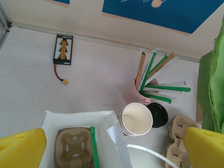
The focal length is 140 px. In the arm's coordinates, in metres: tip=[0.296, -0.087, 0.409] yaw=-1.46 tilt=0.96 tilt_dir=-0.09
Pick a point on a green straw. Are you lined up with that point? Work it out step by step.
Green straw: at (94, 147)
Where the gripper would land, going straight down: (81, 151)
Gap right in the picture ≈ 0.030 m
Gap up in the picture ≈ 0.009 m
Picture right, in the arm's axes = (cos(yaw), sin(yaw)) = (cos(-1.46), sin(-1.46)) = (0.111, -0.994)
Picture up, in the arm's axes = (-sin(yaw), cos(yaw)) = (0.994, 0.111)
Move = gap right × picture right + gap up × picture up = 0.030 × (0.111, -0.994) + 0.009 × (0.994, 0.111) = (0.012, -0.029) m
New position = tip + move = (0.296, -0.087) + (0.012, -0.029) = (0.308, -0.116) m
Length of the move = √(0.012² + (-0.029)²) = 0.031 m
Lined up (within 0.02 m)? 0.031 ≥ 0.02, so no
